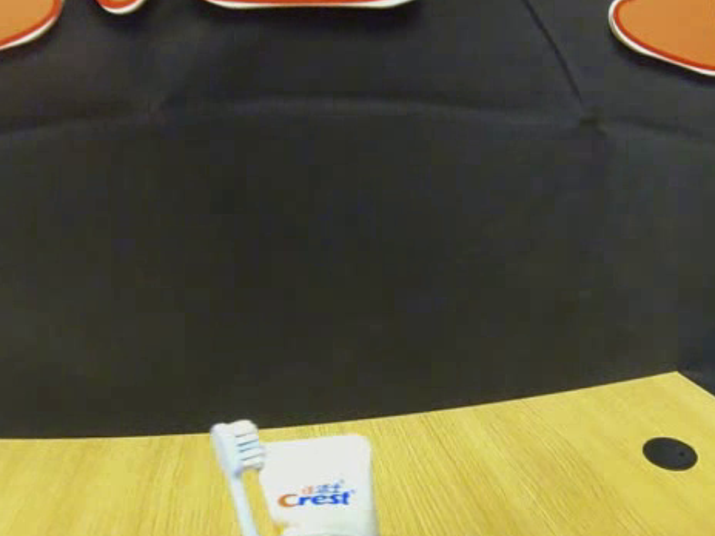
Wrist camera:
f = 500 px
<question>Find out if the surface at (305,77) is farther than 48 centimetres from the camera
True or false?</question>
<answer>False</answer>
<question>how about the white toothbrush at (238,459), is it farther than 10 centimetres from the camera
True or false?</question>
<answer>True</answer>
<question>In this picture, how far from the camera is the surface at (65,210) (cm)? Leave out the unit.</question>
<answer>34.5</answer>
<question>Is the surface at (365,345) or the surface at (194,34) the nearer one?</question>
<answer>surface at (194,34)</answer>
